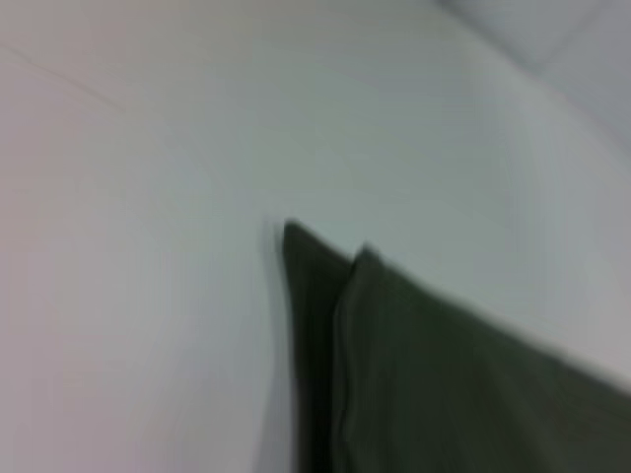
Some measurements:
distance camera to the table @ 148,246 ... 266 millimeters
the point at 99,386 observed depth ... 213 millimeters
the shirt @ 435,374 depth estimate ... 337 millimeters
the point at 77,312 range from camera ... 225 millimeters
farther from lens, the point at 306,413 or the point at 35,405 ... The point at 306,413
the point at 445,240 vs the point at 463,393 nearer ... The point at 463,393
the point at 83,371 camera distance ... 213 millimeters
